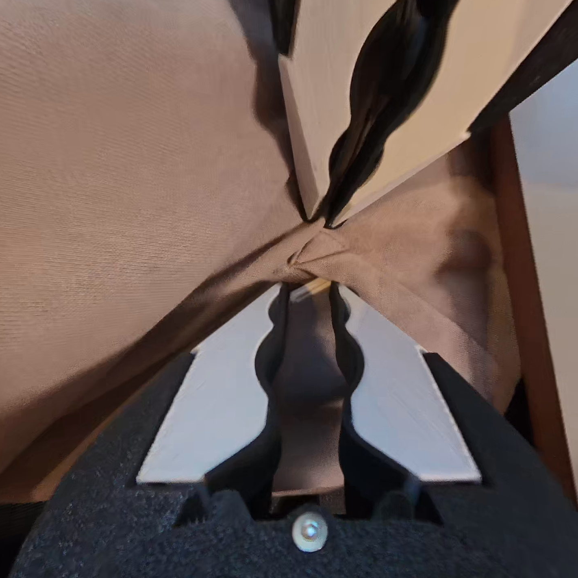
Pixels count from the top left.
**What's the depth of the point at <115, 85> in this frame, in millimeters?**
92 mm

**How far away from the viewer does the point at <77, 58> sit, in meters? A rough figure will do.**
0.09 m

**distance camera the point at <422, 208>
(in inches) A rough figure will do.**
6 in

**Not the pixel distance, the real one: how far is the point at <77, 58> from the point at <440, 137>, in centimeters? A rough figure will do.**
10 cm

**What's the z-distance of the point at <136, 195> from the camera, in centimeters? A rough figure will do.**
10 cm

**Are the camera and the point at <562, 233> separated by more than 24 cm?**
No

